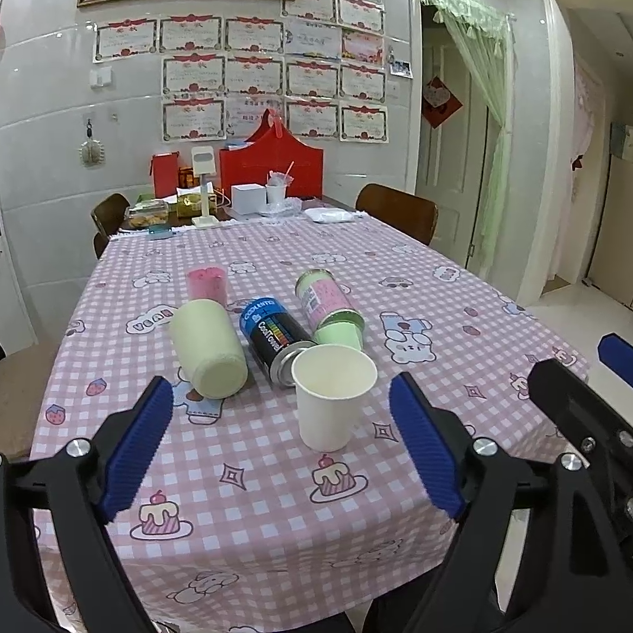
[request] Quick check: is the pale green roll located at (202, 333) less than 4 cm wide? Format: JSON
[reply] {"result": false}
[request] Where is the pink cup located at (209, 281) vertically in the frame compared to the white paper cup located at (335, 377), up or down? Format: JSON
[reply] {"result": "up"}
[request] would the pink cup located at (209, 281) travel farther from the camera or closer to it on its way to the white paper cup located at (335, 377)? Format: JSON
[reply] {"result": "closer"}
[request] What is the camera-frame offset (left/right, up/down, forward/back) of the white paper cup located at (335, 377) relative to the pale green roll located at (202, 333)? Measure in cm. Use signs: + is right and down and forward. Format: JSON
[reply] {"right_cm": 13.6, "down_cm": 3.6, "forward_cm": -4.6}
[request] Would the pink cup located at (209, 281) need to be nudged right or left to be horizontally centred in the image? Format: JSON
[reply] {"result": "right"}
